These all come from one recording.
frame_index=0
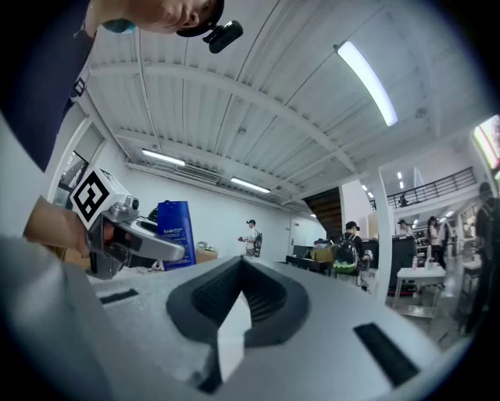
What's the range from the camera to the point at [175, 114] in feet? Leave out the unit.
5.2
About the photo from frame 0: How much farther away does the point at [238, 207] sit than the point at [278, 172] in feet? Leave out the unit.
4.1
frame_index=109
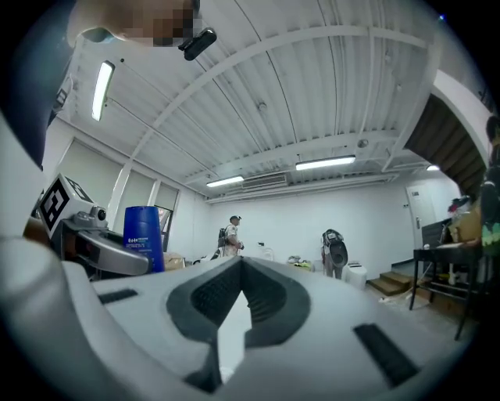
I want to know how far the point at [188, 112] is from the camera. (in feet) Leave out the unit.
4.8
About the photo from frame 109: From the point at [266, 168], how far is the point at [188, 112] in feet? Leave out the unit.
6.5
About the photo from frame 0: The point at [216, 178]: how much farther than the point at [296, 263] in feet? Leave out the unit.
3.3
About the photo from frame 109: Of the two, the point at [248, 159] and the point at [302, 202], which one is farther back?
point at [302, 202]
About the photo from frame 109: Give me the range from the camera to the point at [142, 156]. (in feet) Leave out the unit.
7.6
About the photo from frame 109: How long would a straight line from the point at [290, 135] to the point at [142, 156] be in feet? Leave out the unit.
11.1
